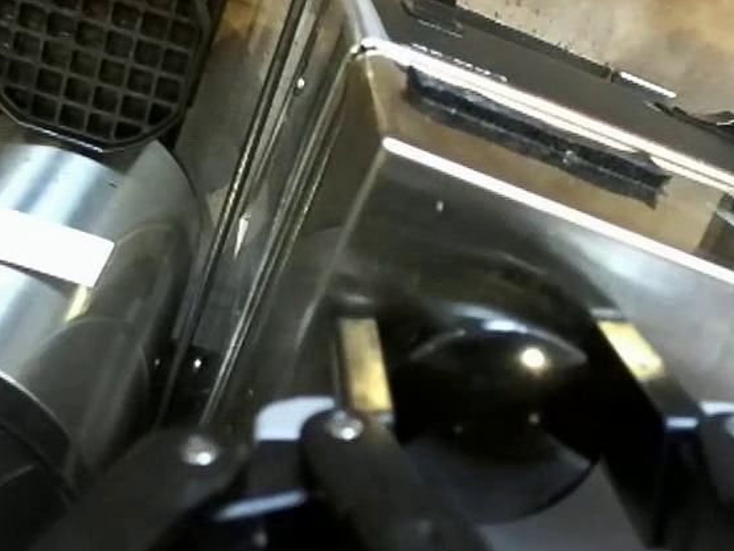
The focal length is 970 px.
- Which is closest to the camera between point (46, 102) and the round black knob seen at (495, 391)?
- The round black knob seen at (495, 391).
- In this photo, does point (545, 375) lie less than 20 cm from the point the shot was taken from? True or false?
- true
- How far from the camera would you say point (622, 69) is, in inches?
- Roughly 23 in from the viewpoint.
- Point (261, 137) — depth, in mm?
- That's 573 mm.
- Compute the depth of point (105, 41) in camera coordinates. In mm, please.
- Depth: 454 mm.
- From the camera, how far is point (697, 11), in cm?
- 57 cm from the camera.
